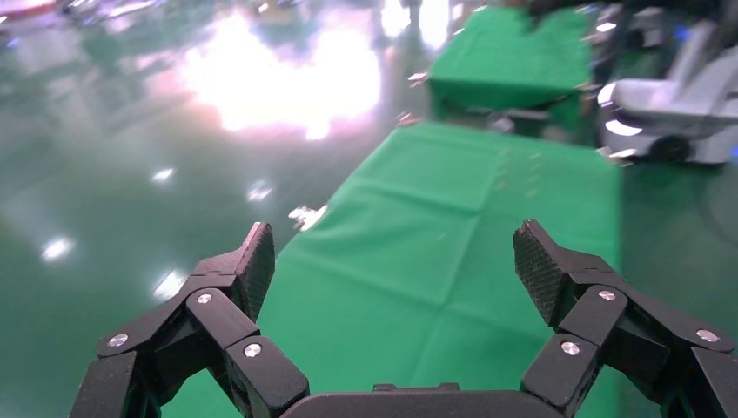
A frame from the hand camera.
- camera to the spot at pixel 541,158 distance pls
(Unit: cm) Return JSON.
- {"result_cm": 102.7}
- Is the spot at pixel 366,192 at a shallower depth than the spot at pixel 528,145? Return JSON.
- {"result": true}
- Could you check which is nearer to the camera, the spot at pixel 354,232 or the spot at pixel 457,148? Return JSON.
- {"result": "spot at pixel 354,232"}
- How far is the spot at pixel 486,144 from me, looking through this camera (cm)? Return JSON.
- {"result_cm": 107.5}
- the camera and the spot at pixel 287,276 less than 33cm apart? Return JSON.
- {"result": false}
